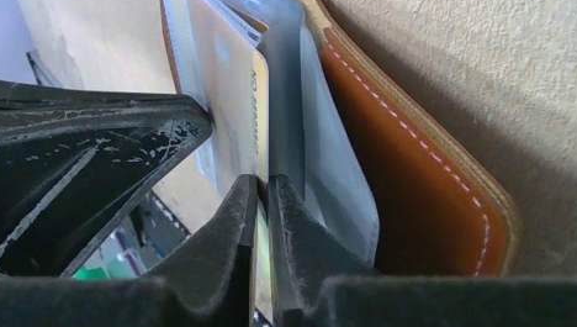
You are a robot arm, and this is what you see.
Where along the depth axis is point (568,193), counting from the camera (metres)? about 0.092 m
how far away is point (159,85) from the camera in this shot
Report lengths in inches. about 10.5 in
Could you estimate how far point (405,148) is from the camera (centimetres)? about 10.9 cm
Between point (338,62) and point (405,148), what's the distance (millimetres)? about 24 mm
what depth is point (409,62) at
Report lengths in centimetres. about 11.0 cm
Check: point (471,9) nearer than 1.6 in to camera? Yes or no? no
